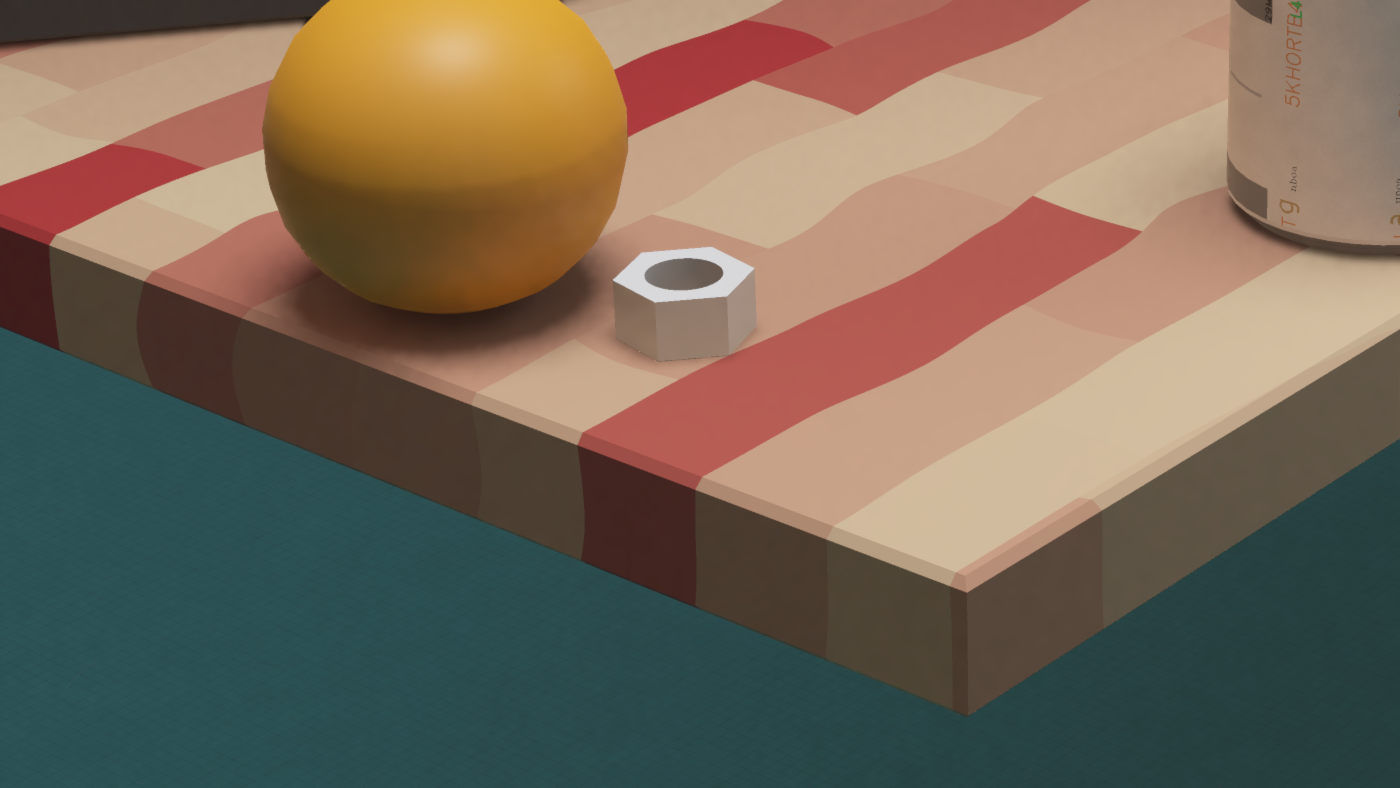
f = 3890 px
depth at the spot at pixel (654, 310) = 79 cm.
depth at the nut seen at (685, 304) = 79 cm.
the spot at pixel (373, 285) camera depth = 80 cm.
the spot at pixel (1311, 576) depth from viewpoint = 233 cm.
